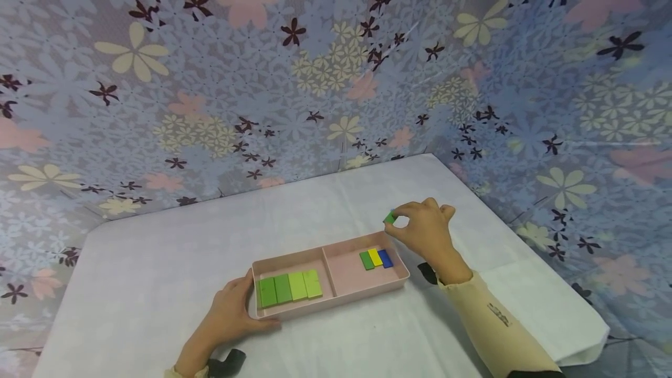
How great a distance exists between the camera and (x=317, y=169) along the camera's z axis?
0.748m

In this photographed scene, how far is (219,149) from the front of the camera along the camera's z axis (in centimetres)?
57.7

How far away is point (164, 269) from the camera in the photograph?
1.849ft

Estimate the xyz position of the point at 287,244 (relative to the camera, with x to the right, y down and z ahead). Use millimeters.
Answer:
(-97, 147, 603)

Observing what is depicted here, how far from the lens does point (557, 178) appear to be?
1.663 ft

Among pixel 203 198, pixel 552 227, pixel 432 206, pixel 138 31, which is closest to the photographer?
pixel 138 31

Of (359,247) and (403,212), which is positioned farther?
(359,247)

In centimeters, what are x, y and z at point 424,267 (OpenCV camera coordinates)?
(18.2, 16.6, 48.0)

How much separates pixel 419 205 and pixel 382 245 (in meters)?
0.162

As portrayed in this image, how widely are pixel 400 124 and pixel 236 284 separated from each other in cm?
58.2

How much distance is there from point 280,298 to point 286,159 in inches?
14.39

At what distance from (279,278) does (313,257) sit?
8.4 centimetres

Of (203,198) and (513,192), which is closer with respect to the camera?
(513,192)

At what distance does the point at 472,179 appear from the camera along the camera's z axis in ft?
2.365

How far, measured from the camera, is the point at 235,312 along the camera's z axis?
1.471 ft

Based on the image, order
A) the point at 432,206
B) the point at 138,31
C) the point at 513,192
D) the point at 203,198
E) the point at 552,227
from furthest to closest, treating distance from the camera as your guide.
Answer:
the point at 203,198, the point at 513,192, the point at 552,227, the point at 432,206, the point at 138,31

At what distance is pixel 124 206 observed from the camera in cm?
63.7

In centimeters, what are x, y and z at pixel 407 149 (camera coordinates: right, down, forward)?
(24.6, -13.4, 78.6)

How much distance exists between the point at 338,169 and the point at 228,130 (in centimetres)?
34.2

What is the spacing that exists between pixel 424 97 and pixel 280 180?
1.498 feet

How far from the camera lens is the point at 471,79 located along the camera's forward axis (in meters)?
0.589

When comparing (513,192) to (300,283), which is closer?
(300,283)

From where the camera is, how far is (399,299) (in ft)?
1.670
